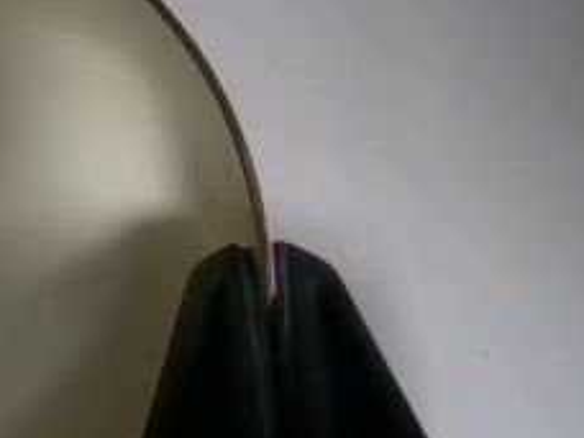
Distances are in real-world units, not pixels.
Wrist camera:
how far the point at (83, 180) from the point at (62, 298) 0.9 inches
Camera distance of the point at (1, 103)? 6.2 inches
Measure how far the point at (1, 103) and the point at (67, 405) are from each other. 2.4 inches
How far back from the lens is the point at (67, 405)? 6.0 inches
From this vantage point, how far off is the point at (11, 285)? 6.2 inches
How far off is the point at (62, 298) from whoever took this picture? 6.1 inches
What's the distance from my viewpoint to the point at (11, 372)? 6.1 inches
